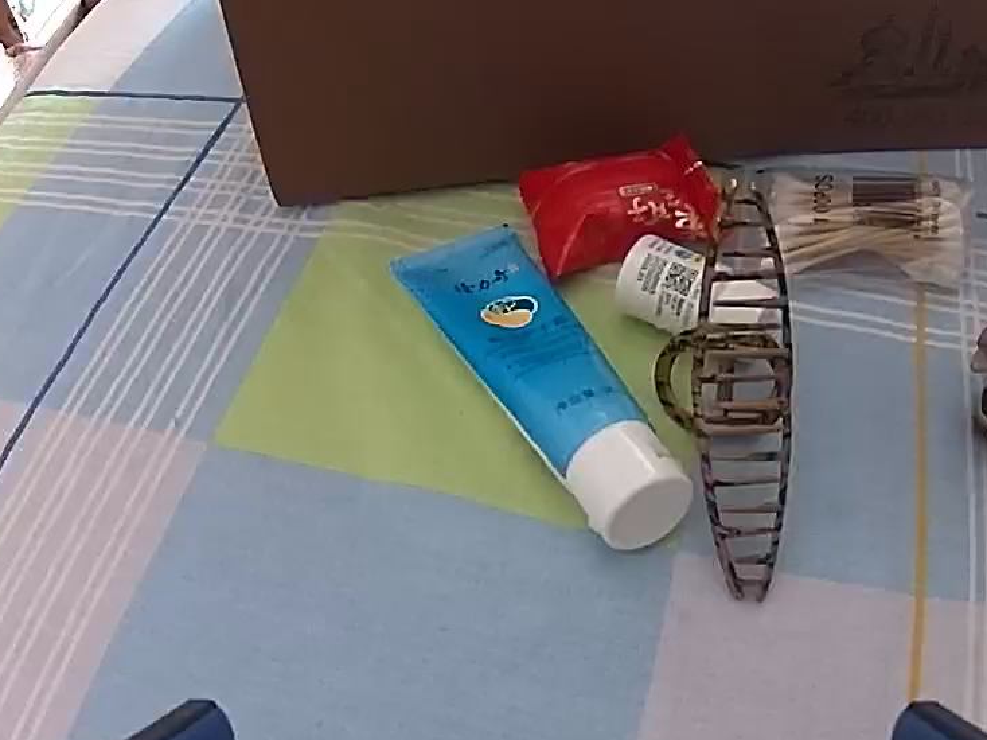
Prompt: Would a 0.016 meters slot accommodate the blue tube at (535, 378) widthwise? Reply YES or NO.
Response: NO.

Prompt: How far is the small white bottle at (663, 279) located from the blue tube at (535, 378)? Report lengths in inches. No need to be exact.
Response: Looks like 2 inches.

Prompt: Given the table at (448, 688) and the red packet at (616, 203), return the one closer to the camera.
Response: The table is closest.

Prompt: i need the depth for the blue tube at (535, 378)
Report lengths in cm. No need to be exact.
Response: Roughly 29 centimeters.

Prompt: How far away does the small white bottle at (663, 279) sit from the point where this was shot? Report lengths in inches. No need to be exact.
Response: 12 inches from the camera.

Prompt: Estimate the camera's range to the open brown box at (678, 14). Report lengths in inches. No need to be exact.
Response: About 12 inches.

